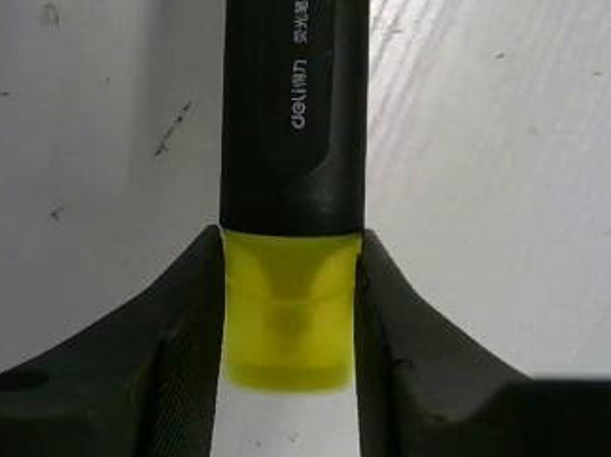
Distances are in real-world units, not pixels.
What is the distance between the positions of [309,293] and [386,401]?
0.07m

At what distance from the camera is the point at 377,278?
11.7 cm

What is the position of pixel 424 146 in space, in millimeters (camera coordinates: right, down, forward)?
(33, -23, 202)

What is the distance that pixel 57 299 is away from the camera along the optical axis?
0.20 metres

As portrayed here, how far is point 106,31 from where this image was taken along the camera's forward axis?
7.02 inches

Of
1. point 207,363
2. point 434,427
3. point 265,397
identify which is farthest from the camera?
point 265,397

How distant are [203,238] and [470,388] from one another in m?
0.07

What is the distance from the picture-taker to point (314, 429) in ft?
0.76

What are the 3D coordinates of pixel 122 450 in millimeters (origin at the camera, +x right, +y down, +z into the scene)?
(-16, 20, 68)

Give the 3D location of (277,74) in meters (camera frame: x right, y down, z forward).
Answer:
(-0.005, -0.028, 0.132)

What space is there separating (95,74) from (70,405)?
13.2 cm

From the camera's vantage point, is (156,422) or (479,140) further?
(479,140)

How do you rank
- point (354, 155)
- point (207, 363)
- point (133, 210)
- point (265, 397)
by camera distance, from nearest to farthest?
point (207, 363)
point (354, 155)
point (133, 210)
point (265, 397)

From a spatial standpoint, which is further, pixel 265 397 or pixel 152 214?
pixel 265 397

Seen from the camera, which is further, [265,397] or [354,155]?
[265,397]

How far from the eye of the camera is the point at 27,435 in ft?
0.15

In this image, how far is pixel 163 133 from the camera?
0.623 feet

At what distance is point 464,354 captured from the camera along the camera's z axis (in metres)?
0.09

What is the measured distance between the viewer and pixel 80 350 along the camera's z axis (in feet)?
0.29

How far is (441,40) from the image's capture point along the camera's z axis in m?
0.19

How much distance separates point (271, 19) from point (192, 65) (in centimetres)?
5.9

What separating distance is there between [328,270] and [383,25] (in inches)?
3.15
